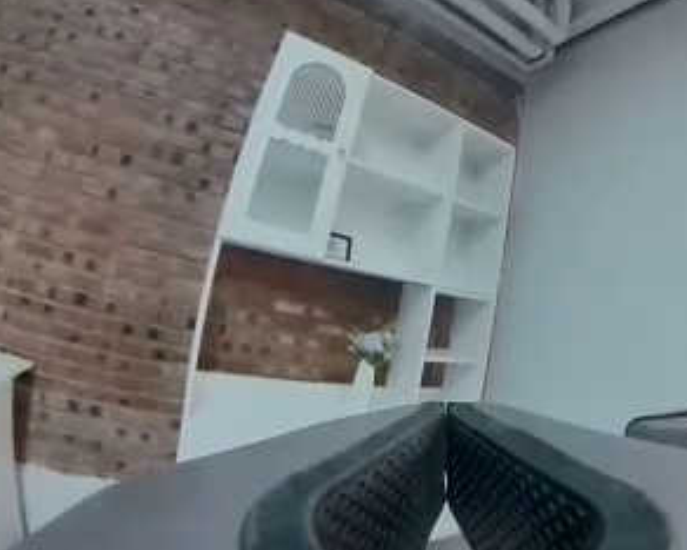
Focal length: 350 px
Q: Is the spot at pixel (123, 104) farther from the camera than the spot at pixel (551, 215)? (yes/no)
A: no
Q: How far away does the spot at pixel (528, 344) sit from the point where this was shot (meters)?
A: 1.48 meters
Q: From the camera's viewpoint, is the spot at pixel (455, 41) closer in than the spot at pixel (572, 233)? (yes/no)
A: no
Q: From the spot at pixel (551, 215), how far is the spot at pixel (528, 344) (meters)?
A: 0.63 meters
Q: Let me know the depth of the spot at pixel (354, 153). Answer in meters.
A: 1.30 meters
